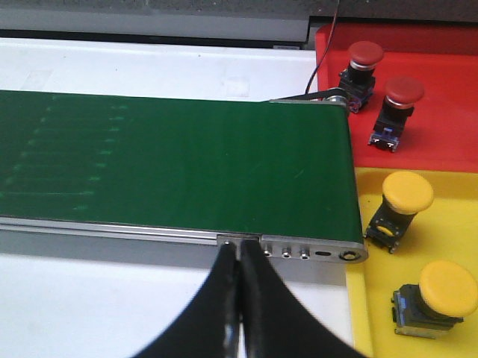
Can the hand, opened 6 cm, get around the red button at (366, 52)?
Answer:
Yes
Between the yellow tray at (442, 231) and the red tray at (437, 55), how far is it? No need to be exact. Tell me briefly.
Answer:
Estimated: 28 cm.
